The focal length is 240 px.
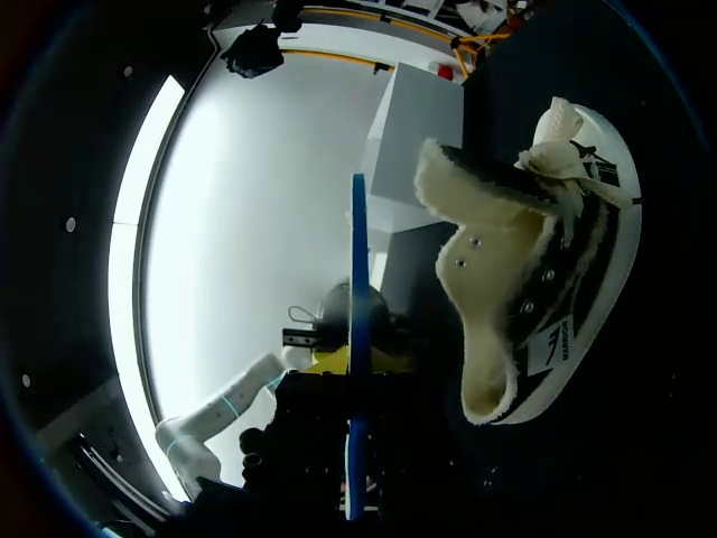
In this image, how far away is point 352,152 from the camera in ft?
5.01

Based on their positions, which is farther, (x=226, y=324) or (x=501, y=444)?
(x=226, y=324)

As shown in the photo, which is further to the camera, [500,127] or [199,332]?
[199,332]

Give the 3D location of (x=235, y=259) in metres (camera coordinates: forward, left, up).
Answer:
(1.488, 0.864, 0.040)

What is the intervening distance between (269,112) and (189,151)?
2.372 ft

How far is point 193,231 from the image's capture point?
1.43 m

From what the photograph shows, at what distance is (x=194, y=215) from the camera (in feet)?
4.67

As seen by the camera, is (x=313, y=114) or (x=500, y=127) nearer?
(x=500, y=127)

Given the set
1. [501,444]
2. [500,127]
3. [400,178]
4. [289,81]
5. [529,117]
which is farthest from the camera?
[289,81]

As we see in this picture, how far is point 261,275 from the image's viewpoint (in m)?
1.52

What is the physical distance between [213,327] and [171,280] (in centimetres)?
51.7

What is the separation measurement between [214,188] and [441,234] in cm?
166.7

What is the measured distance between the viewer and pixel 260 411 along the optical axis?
1.49 metres

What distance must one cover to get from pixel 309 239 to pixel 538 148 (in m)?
1.52

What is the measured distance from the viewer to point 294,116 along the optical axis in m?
1.45

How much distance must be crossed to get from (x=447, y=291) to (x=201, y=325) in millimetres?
1891

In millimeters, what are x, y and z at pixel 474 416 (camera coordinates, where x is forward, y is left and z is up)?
(141, -89, -117)

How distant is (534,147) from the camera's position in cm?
8.6

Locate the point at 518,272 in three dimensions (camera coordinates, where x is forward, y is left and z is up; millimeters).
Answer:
(88, -70, -3)

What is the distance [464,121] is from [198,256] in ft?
5.82

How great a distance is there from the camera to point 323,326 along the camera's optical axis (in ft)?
0.70

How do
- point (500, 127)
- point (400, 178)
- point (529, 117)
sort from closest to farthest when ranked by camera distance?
point (529, 117) < point (500, 127) < point (400, 178)

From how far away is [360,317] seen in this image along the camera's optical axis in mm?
104
